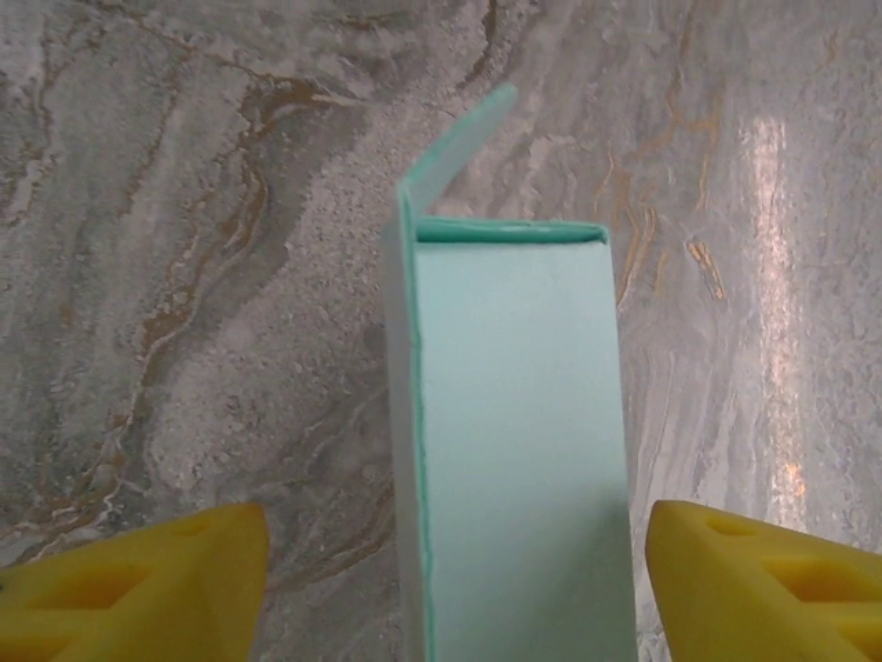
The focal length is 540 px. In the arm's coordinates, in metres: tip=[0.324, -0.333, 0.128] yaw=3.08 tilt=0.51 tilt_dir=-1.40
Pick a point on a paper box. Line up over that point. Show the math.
Paper box: at (517, 442)
Where the gripper would land: (455, 535)
Error right in the picture: about 0.010 m
Error up in the picture: about 0.016 m
Picture right, in the arm's axes = (cos(yaw), sin(yaw)) = (cos(3.08), sin(3.08)) = (-0.998, 0.062)
Picture up, in the arm's axes = (-sin(yaw), cos(yaw)) = (-0.062, -0.998)
Move = error right * picture right + error up * picture up = 0.010 * (-0.998, 0.062) + 0.016 * (-0.062, -0.998) = (-0.011, -0.015) m
New position = tip + move = (0.324, -0.333) + (-0.011, -0.015) = (0.313, -0.348) m
Length of the move = sqrt((-0.011)^2 + (-0.015)^2) = 0.019 m
Lined up before the move (within 0.02 m)? 0.019 < 0.02, so yes
